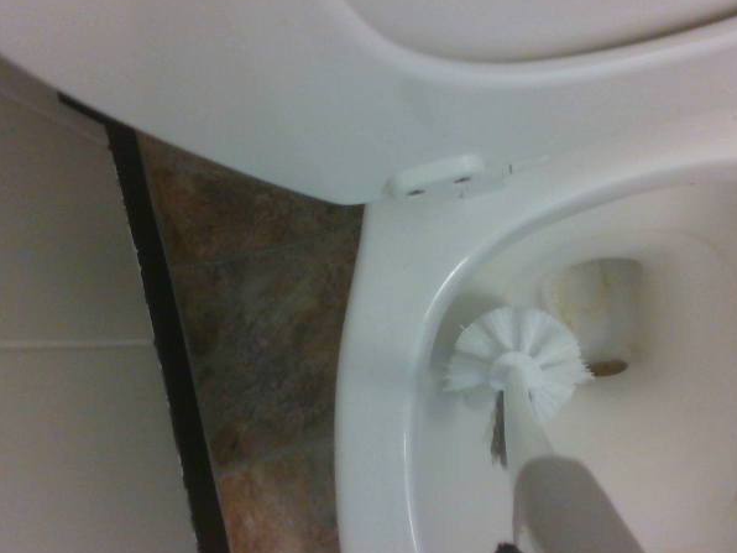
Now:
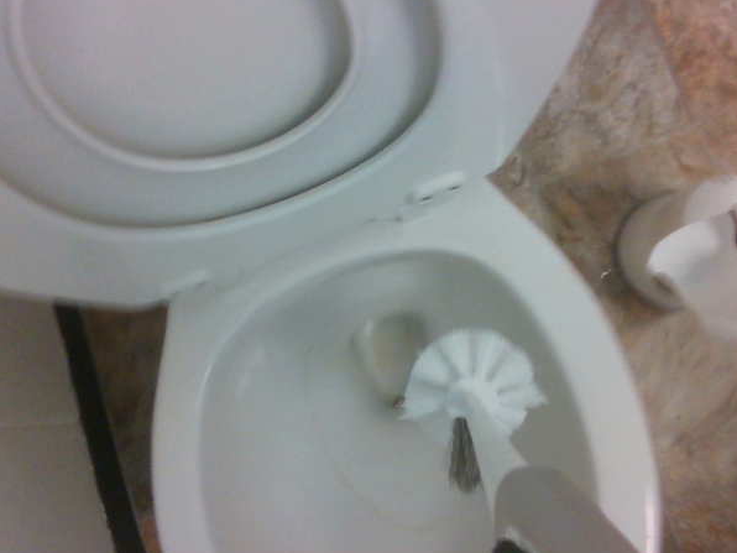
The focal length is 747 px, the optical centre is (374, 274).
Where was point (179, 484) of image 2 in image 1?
[375, 473]
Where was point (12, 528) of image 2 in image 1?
[76, 494]
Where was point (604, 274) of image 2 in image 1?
out of view
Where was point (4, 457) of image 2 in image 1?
[67, 389]
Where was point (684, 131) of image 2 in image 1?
out of view
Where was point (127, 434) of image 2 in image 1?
[208, 365]
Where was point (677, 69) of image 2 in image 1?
out of view
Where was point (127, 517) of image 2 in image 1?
[205, 472]
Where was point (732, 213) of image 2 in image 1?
out of view
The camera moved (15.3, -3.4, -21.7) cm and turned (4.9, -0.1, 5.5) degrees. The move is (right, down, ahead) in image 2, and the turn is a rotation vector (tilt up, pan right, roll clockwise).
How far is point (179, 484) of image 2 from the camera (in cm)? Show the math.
Same point in image 1: (375, 473)
Lens distortion: small
With the camera's turn undone = (375, 473) rotated by (-4.9, 0.1, -5.5) degrees = (399, 542)
Shift in x = 399 − 179 = 220 px
Pixels from centre = 399 − 374 = 25 px
Depth = (focal length × move right − pixels from centre × move ahead) ÷ shift = (747 × 15.3 − 25 × (-21.7)) ÷ 220 = (11429.1 − (-542.5)) ÷ 220 = 11971.6 ÷ 220 = 54.4 cm
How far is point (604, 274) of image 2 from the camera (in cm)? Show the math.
Same point in image 1: out of view, so can't triangulate
Depth ≈ 90.2 cm
